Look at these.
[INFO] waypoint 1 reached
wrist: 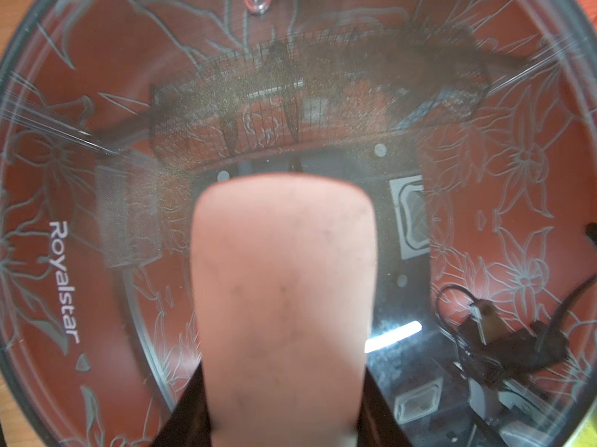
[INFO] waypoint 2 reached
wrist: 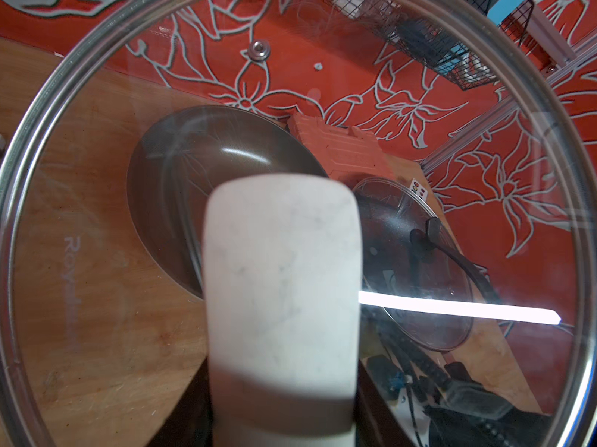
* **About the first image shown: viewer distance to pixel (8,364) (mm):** 120
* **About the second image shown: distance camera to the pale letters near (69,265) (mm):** 272
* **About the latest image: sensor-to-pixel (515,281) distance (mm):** 740
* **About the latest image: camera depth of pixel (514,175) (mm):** 745
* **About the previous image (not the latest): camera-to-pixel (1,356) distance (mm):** 119
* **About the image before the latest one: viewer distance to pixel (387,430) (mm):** 67
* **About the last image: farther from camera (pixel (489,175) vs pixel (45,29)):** pixel (489,175)
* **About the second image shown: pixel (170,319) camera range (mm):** 304
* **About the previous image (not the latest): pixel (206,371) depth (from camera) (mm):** 67
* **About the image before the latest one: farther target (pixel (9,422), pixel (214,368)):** pixel (9,422)
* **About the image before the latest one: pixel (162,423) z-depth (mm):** 157
